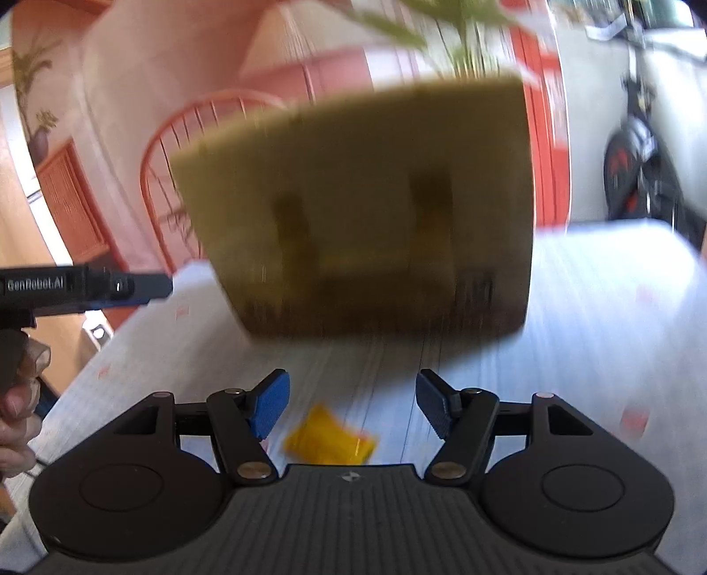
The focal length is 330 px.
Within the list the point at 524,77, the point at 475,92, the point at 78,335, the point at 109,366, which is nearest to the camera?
the point at 475,92

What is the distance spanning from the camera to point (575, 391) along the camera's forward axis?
19.6 centimetres

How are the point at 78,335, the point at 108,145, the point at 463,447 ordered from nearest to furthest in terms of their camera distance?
the point at 463,447 → the point at 108,145 → the point at 78,335

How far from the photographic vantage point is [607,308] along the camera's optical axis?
246 mm

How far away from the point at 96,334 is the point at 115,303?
3.589 ft

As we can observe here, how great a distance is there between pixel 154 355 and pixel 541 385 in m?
0.44

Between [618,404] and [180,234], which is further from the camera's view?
[180,234]

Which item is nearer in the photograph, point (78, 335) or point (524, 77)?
point (524, 77)

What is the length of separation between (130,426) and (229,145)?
22.1cm

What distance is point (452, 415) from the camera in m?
0.08

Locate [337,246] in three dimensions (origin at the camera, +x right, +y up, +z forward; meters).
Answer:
(-0.009, 0.035, 0.252)

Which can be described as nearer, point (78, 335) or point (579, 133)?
point (78, 335)

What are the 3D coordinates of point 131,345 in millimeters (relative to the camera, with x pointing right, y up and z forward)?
(-331, -81, 418)

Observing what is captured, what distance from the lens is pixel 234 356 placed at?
339mm

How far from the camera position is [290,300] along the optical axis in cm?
30.4

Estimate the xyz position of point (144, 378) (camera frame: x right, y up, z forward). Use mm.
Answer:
(-254, -107, 342)

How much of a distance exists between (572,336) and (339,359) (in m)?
0.21

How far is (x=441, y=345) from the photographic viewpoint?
27.9 centimetres

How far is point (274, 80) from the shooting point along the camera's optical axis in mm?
473

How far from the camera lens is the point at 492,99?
0.17 m

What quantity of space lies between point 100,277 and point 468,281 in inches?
9.74

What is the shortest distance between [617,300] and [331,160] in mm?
298

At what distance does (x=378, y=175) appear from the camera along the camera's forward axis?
0.705 feet
